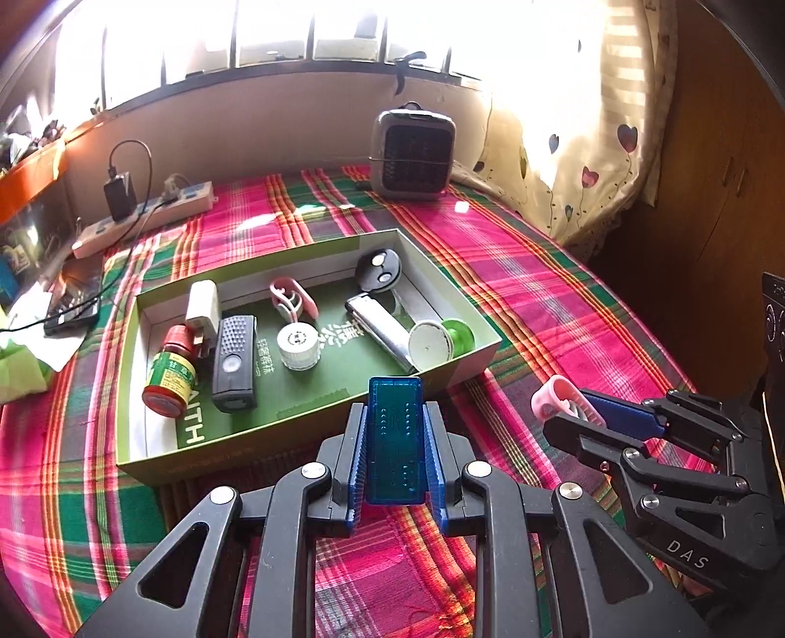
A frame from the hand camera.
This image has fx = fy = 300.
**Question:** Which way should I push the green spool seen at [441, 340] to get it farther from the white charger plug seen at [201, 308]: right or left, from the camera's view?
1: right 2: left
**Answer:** 1

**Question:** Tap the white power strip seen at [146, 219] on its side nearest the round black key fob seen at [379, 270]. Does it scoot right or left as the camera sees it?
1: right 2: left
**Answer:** 2

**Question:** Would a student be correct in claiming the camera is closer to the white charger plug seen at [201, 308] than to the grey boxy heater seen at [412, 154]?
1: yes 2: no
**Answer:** 1

